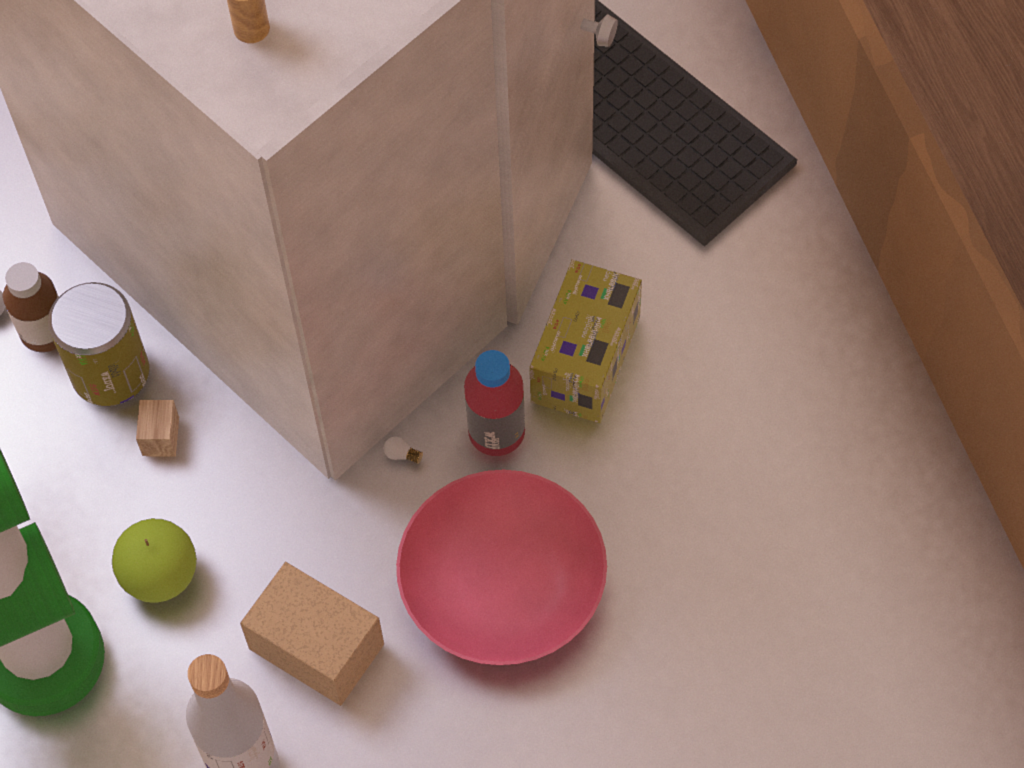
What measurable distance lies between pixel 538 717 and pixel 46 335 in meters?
0.58

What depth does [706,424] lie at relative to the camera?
2109mm

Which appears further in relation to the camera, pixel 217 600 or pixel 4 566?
pixel 217 600

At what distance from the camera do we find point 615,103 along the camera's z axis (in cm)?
225.3

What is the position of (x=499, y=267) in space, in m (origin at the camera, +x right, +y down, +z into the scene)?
(-0.011, -0.104, 2.056)

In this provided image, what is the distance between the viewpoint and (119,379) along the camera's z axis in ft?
6.86

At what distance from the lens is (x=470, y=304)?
2061 mm

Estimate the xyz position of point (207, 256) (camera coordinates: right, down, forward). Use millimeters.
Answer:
(-250, -105, 1888)

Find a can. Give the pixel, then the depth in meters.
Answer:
(99, 343), 2.037 meters

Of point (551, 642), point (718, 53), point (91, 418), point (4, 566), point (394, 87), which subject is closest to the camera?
point (394, 87)

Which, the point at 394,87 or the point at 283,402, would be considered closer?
the point at 394,87

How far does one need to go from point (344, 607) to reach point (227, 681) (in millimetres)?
210

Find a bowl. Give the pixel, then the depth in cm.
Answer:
(501, 567), 204.5 cm

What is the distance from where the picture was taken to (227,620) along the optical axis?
2.03 m

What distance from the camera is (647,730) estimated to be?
1976 mm

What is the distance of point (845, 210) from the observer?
221.1 centimetres

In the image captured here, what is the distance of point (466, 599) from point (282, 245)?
444 millimetres

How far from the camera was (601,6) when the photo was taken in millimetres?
2311

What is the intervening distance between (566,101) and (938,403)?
44.3 centimetres
